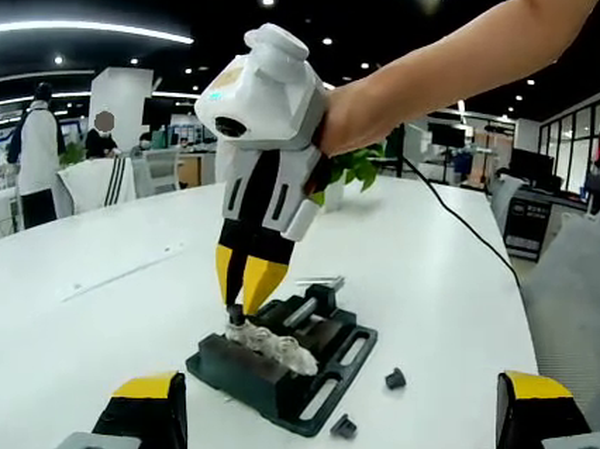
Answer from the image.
1. If I'm looking through this camera, how far away is the spot at (290, 337)? Round it. Tell me briefly.
The distance from the camera to the spot at (290, 337) is 22cm.
2. If I'm looking through this camera, how far away is the dark grey vise @ (244, 370)? Round it. Tell me briefly.
The distance from the camera to the dark grey vise @ (244, 370) is 19cm.
3. If I'm looking through this camera, how far away is the spot at (196, 156)? Round it. Tell me briefly.
The distance from the camera to the spot at (196, 156) is 452cm.
